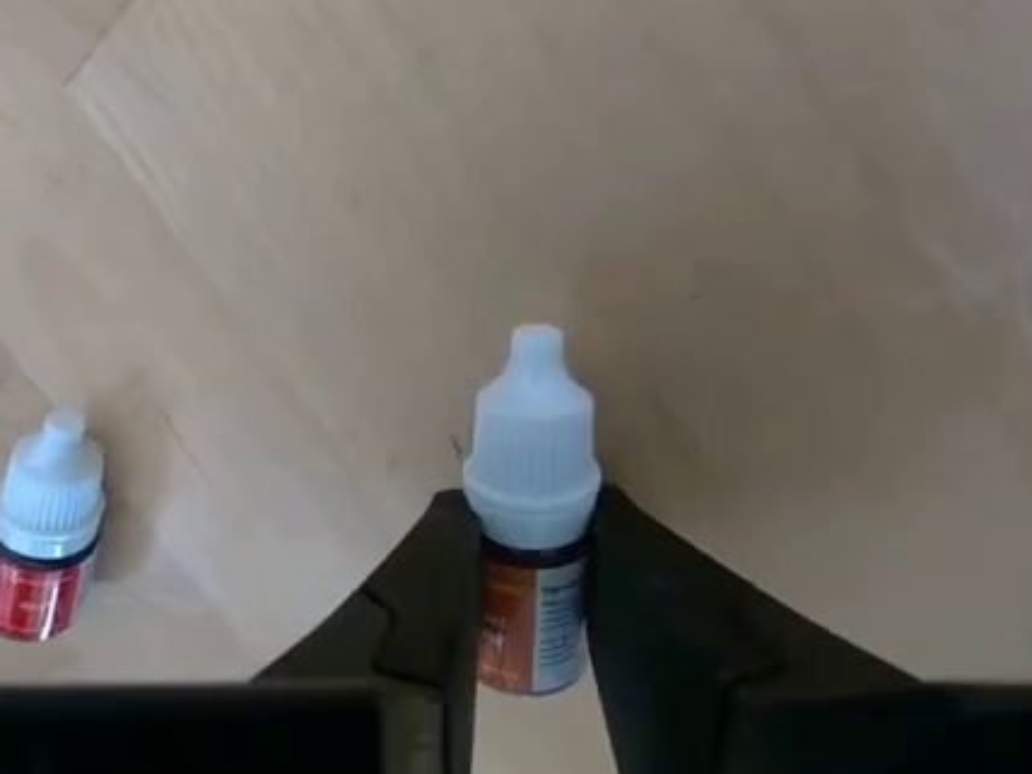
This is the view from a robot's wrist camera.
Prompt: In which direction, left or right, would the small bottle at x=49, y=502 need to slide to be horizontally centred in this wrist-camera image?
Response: Right

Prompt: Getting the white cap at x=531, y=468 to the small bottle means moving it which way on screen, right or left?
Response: Left

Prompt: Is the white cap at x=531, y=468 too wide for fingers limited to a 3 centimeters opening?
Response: Nope

